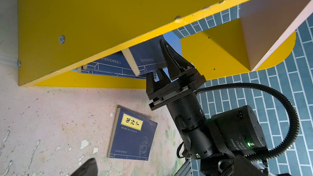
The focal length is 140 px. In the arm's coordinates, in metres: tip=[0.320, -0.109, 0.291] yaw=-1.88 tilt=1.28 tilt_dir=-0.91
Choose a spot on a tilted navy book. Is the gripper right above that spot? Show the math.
Tilted navy book: at (145, 54)
Where the gripper would land: (0, 159)
Offset right in the picture: about 0.058 m
Offset up in the picture: about 0.141 m
Picture right, in the arm's axes = (cos(yaw), sin(yaw)) = (cos(-1.88), sin(-1.88)) = (-0.304, -0.953)
Picture up, in the arm's axes = (-sin(yaw), cos(yaw)) = (0.953, -0.304)
Move = offset right * picture right + offset up * picture up = 0.058 * (-0.304, -0.953) + 0.141 * (0.953, -0.304) = (0.117, -0.098) m
New position = tip + move = (0.320, -0.109) + (0.117, -0.098) = (0.437, -0.207) m
Length of the move = sqrt(0.117^2 + (-0.098)^2) = 0.153 m
Lined up (within 0.02 m)? 0.153 >= 0.02, so no
